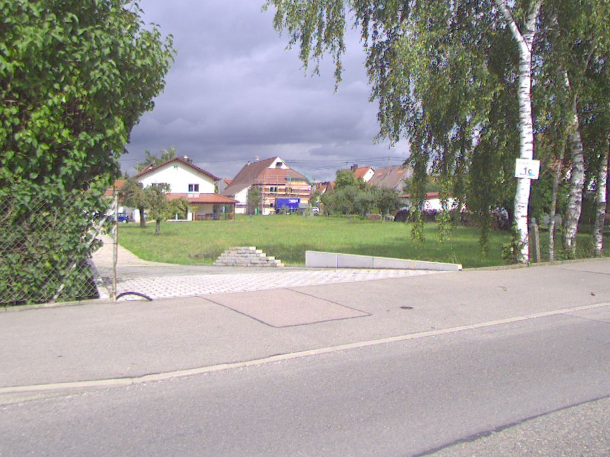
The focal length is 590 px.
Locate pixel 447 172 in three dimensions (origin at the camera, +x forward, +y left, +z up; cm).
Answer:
(1402, -331, 128)

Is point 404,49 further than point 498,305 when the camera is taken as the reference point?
Yes

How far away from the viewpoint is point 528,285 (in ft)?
30.2

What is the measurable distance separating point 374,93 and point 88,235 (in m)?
9.85

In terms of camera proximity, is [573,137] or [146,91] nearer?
[146,91]

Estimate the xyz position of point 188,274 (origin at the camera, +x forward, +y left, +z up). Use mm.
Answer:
(10142, 2031, -761)

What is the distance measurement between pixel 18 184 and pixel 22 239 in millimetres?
613

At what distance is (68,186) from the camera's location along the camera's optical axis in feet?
22.3

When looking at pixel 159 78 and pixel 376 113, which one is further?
pixel 376 113

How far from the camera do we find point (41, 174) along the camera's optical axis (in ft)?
22.7

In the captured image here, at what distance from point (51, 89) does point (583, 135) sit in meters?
12.2

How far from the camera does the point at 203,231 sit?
151ft

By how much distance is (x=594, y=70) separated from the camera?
1331 cm

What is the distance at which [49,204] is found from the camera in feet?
23.8

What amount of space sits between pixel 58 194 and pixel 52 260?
0.75 meters

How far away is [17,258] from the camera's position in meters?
6.50

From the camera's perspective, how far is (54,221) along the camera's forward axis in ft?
22.1

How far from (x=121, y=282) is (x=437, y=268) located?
5.34 m

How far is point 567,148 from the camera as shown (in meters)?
13.7

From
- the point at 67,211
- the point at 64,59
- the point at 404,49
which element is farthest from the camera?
the point at 404,49

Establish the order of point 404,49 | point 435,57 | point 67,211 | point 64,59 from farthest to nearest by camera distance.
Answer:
point 435,57 > point 404,49 > point 64,59 > point 67,211

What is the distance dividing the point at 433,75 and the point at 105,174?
854cm

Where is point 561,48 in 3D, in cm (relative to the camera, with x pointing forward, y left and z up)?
(1279, -546, 372)
